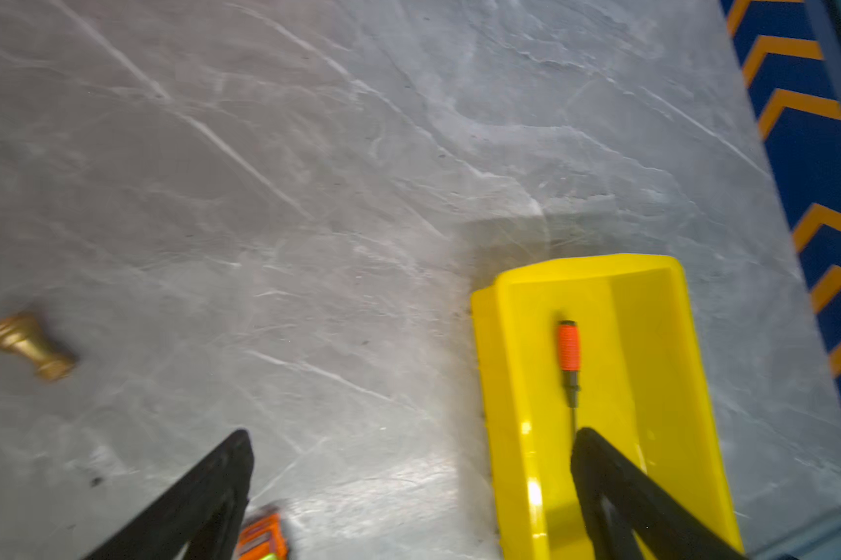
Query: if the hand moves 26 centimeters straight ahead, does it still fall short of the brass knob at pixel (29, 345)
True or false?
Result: false
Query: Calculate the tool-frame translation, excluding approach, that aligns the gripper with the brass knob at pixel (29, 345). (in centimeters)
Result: It's 26.6 centimeters to the left and 6.3 centimeters down.
